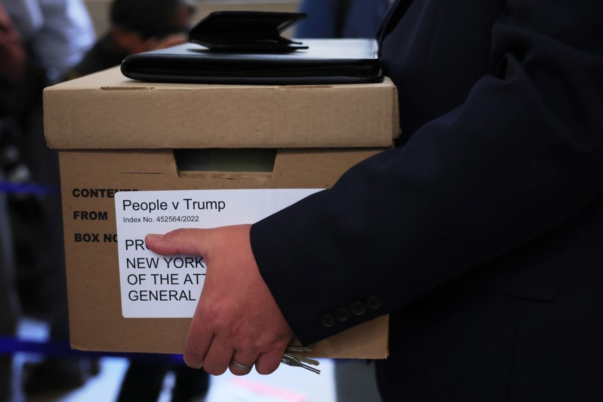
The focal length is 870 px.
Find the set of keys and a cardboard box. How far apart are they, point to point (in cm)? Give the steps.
Set of keys: pixel (299, 359), depth ≈ 81.8 cm
Cardboard box: pixel (150, 160), depth ≈ 80.6 cm
Difference across the image ≈ 23.4 cm
Depth difference = 81.8 - 80.6 = 1.2 cm
Distance = √(difference across the image² + depth difference²) = √(23.4² + 1.2²) = 23.4 cm
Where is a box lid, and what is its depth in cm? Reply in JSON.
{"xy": [215, 115], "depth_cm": 78.5}
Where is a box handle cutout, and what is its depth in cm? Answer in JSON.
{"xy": [224, 160], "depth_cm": 81.9}
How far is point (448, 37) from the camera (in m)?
0.781
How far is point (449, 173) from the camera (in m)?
0.703
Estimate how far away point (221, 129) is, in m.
0.786
